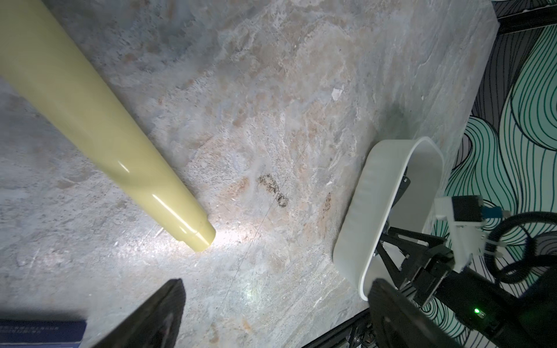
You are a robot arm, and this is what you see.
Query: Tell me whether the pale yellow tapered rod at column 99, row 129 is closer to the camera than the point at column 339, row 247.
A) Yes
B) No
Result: A
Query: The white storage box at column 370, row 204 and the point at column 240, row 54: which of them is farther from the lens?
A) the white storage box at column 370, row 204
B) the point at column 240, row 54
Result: A
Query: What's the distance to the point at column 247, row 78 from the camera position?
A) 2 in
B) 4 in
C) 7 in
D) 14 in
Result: C
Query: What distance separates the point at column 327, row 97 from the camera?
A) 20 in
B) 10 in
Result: B
